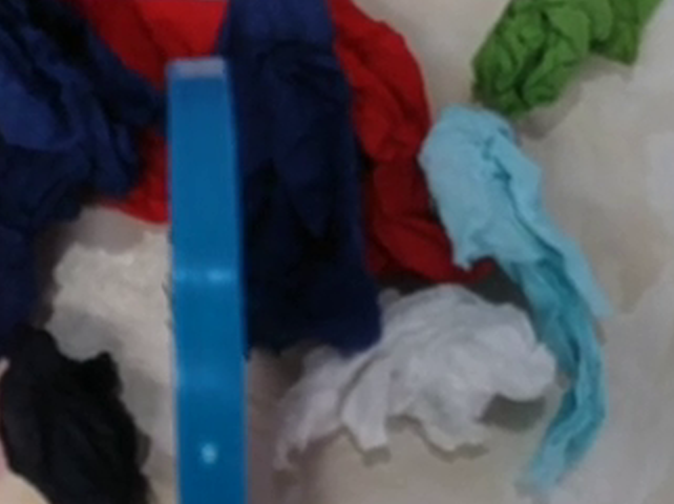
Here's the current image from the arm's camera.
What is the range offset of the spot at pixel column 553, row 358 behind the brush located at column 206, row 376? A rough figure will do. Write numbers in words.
Eighty-six millimetres.
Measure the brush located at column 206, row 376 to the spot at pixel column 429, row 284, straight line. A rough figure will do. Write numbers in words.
One hundred nine millimetres.
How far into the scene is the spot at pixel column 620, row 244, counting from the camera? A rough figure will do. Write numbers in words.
Two hundred thirty-one millimetres.
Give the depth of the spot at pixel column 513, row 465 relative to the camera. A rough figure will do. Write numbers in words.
Two hundred twenty millimetres.
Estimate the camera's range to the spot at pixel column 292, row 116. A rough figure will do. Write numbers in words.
Two hundred six millimetres.
